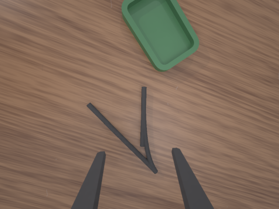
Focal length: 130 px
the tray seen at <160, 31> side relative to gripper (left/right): Right
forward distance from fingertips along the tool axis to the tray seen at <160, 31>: 12.7 cm
